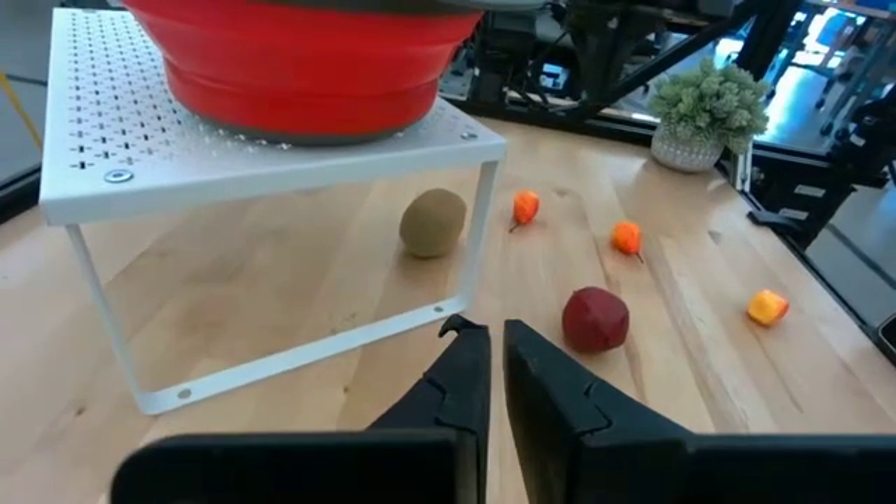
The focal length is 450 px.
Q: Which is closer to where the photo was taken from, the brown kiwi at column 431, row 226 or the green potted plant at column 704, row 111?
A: the brown kiwi
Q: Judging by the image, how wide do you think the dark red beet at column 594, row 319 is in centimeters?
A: approx. 4.4cm
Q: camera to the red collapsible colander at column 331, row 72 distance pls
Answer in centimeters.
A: approx. 18.3cm
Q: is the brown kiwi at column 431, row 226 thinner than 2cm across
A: no
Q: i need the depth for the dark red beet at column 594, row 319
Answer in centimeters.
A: approx. 30.8cm
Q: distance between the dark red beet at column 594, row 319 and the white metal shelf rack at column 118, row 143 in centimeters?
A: approx. 28.4cm
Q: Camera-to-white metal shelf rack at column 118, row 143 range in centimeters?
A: approx. 19.7cm
